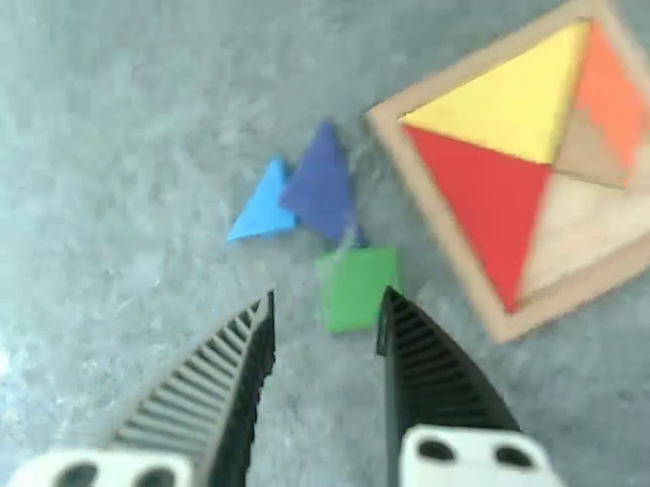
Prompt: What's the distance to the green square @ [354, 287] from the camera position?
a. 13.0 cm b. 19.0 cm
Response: b. 19.0 cm

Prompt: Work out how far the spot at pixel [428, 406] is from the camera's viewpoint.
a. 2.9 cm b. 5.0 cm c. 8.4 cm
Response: c. 8.4 cm

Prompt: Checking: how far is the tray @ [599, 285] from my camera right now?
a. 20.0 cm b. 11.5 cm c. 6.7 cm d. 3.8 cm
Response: a. 20.0 cm

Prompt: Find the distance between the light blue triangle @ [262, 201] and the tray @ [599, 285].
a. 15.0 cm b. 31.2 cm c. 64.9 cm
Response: a. 15.0 cm

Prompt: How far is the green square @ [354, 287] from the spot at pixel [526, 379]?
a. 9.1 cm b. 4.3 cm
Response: a. 9.1 cm

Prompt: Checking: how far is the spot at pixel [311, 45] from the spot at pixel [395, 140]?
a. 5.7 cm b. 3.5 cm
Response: a. 5.7 cm

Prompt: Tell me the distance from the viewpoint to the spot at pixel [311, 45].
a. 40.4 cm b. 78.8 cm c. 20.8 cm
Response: c. 20.8 cm

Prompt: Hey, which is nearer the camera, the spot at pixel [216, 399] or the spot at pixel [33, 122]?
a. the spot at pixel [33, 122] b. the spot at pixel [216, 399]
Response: b. the spot at pixel [216, 399]

